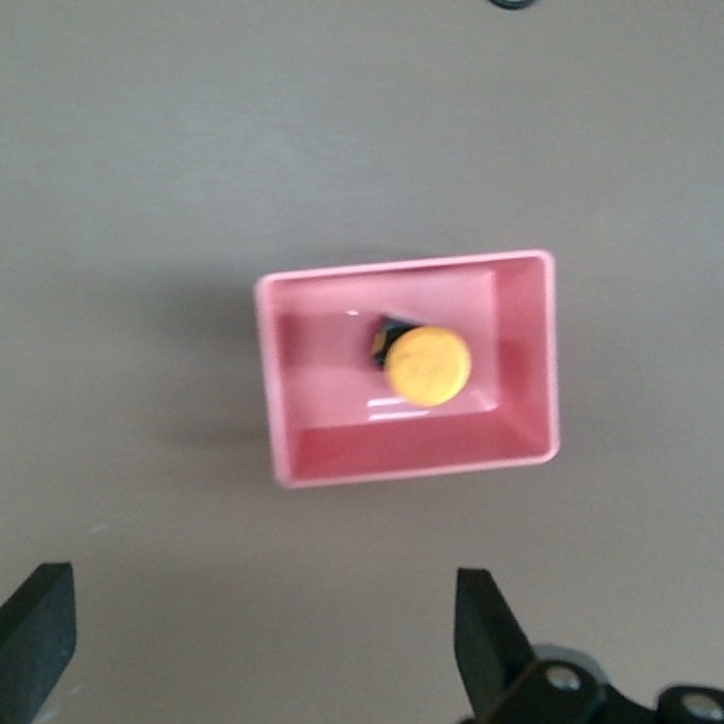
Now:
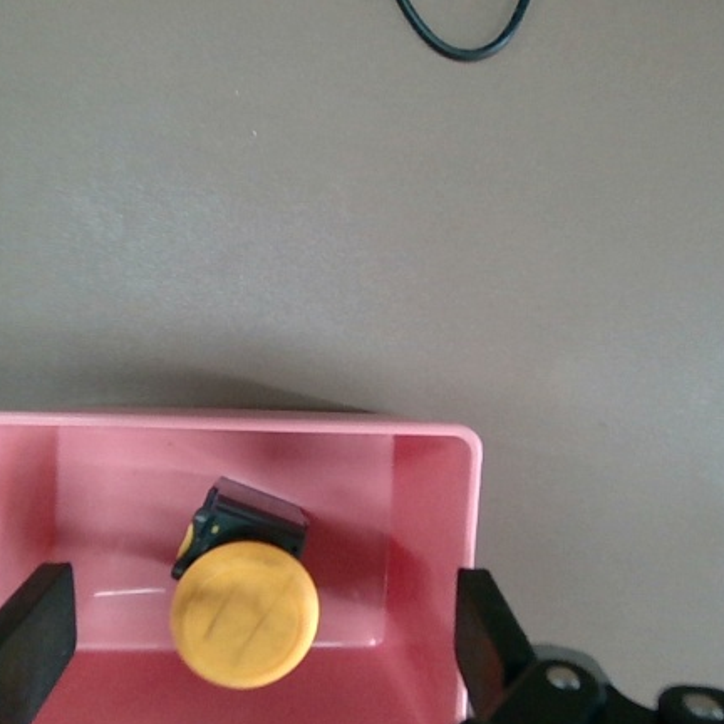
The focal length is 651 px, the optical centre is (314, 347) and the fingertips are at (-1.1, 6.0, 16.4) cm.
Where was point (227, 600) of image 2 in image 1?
[417, 357]
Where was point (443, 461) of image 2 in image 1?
[528, 276]
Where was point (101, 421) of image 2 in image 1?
[329, 271]
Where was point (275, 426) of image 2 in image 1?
[423, 263]
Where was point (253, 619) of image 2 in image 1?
[432, 366]
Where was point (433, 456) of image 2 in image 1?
[521, 275]
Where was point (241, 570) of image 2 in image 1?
[422, 340]
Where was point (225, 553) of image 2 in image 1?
[411, 334]
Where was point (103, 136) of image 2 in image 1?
[283, 102]
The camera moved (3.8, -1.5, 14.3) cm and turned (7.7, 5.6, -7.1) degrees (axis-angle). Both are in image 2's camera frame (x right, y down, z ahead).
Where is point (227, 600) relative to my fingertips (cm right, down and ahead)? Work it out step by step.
In image 1: (417, 357)
Lens distortion: small
With the camera's turn undone = (417, 357) rotated by (-7.7, -5.6, 7.1) degrees = (346, 453)
Parallax in y = 453 - 600 = -147 px
Pixels from centre = 453 - 347 = 106 px
Depth = (focal length · move down - pixels from centre · move ahead) / parallax = (651 · (-1.5) - 106 · 14.3) / (-147) = (-976.5 - 1515.8) / (-147) = -2492.3 / (-147) = 17.0 cm
Right of the camera = (x - centre x) · depth / focal length = (227 - 314) · 17.0 / 651 = -2.3 cm
Down from the camera = (y - centre y) · depth / focal length = (600 - 347) · 17.0 / 651 = 6.6 cm
Offset = (right, down, depth) - fingertips = (-2.3, 6.6, 17.0) - (-1.1, 6.0, 16.4) = (-1.2, 0.6, 0.6) cm
If I closed now, would that point be between the fingertips? maybe
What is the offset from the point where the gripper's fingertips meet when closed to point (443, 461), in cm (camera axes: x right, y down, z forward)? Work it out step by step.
In image 1: (528, 276)
Lens distortion: small
With the camera's turn undone = (528, 276) rotated by (-7.7, -5.6, 7.1) degrees = (461, 387)
Parallax in y = 387 - 461 = -74 px
Pixels from centre = 387 - 347 = 40 px
Depth = (focal length · move down - pixels from centre · move ahead) / parallax = (651 · (-1.5) - 40 · 14.3) / (-74) = (-976.5 - 572) / (-74) = -1548.5 / (-74) = 20.9 cm
Right of the camera = (x - centre x) · depth / focal length = (443 - 314) · 20.9 / 651 = 4.1 cm
Down from the camera = (y - centre y) · depth / focal length = (461 - 347) · 20.9 / 651 = 3.7 cm
Offset = (right, down, depth) - fingertips = (4.1, 3.7, 20.9) - (-1.1, 6.0, 16.4) = (5.2, -2.3, 4.5) cm
If I closed now, would that point be between the fingertips? no
